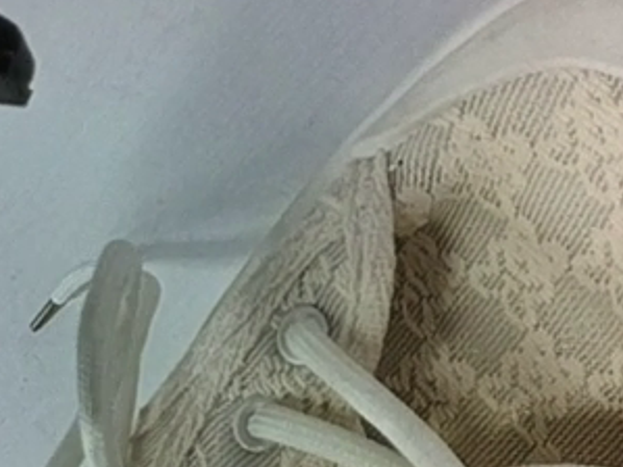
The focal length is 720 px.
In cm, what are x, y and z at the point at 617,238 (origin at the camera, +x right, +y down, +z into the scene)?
(4.3, 0.0, 9.5)

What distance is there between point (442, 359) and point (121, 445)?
0.055m

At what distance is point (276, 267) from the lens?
11.3 cm

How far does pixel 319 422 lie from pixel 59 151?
6.14 inches

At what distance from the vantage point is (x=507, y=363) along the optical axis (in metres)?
0.110

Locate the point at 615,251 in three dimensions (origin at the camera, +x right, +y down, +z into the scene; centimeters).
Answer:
(4.3, 0.2, 9.6)

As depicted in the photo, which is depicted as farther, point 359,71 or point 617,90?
point 359,71

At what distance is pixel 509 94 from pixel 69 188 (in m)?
0.157

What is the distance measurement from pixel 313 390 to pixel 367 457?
14mm

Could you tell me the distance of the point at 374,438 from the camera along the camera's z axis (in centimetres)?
10.1

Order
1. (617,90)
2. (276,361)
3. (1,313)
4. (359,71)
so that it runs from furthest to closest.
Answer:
(1,313) → (359,71) → (276,361) → (617,90)

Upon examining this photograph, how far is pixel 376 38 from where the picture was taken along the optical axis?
166 mm

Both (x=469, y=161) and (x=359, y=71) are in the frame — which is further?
(x=359, y=71)

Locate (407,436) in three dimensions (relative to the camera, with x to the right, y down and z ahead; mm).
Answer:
(13, 26, 91)

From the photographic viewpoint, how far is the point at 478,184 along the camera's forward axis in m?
0.106

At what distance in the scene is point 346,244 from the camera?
0.106 metres

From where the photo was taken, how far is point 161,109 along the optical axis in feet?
0.652

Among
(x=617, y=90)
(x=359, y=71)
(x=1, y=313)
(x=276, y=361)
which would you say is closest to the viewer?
(x=617, y=90)

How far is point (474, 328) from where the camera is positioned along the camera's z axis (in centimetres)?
11.3

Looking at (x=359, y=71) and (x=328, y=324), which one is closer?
(x=328, y=324)

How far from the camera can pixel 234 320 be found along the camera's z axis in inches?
4.56

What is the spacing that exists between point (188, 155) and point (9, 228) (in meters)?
0.082

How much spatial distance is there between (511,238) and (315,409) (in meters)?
0.039
